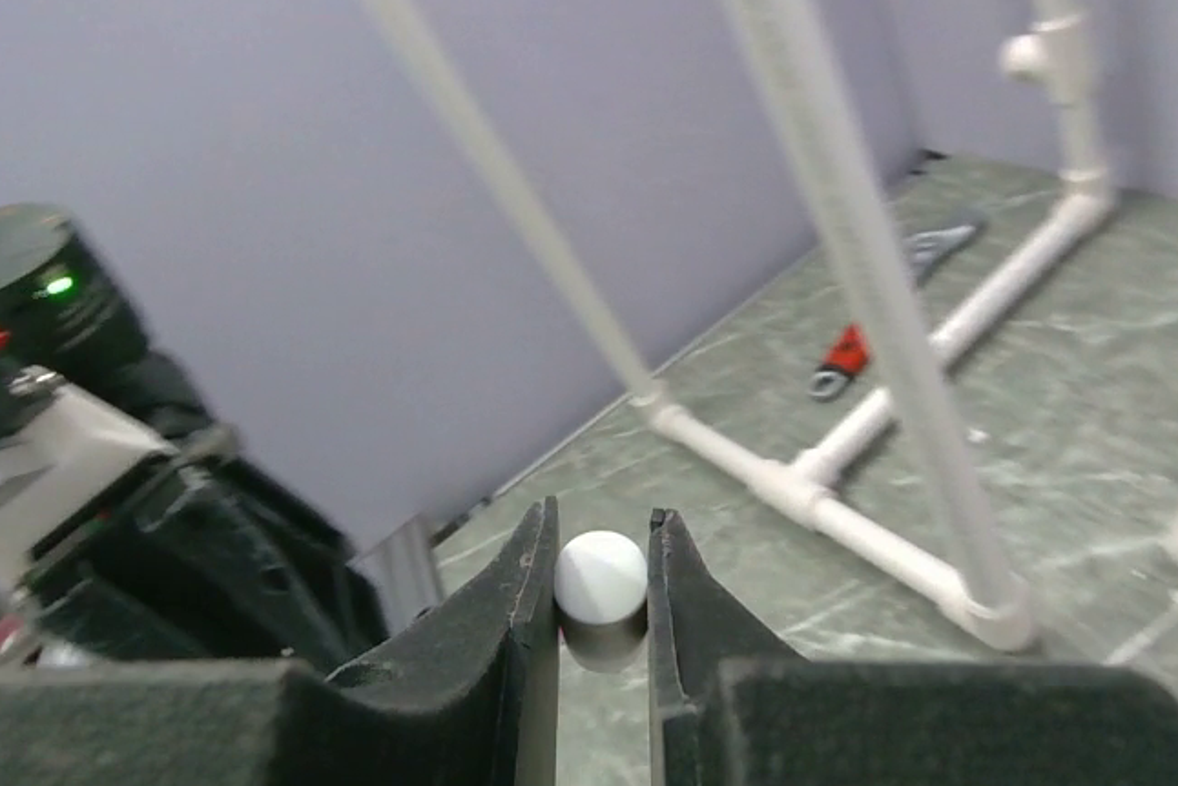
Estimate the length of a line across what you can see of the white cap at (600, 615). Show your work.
Actual size ≈ 2.3 cm
Edges: (600, 531), (600, 672)
Apparent size = 672 - 531 = 141 px
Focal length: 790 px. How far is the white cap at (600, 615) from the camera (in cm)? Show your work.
Distance = focal length · actual size / apparent size = 790 · 2.3 / 141 = 12.9 cm
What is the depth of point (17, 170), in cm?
60.6
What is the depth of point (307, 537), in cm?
29.3
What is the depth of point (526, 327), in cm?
82.4
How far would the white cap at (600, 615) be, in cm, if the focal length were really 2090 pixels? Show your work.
Distance = focal length · actual size / apparent size = 2090 · 2.3 / 141 = 34.1 cm
